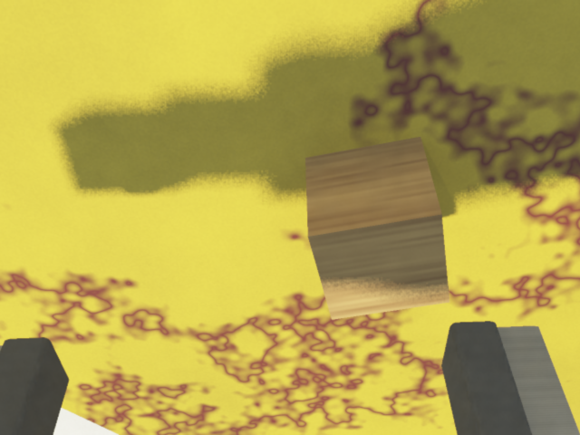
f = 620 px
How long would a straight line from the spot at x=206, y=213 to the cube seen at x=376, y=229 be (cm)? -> 5.2 cm.
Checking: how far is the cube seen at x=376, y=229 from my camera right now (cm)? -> 12.8 cm.
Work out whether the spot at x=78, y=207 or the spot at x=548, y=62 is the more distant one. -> The spot at x=78, y=207.
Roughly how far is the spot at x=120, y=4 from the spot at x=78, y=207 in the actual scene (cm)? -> 5.7 cm.
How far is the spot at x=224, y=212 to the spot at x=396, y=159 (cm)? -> 4.8 cm.
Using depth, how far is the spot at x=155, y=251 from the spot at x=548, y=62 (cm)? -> 10.9 cm.
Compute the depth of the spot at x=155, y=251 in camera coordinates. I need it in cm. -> 17.1 cm.
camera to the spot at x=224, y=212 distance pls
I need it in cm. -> 16.2 cm.
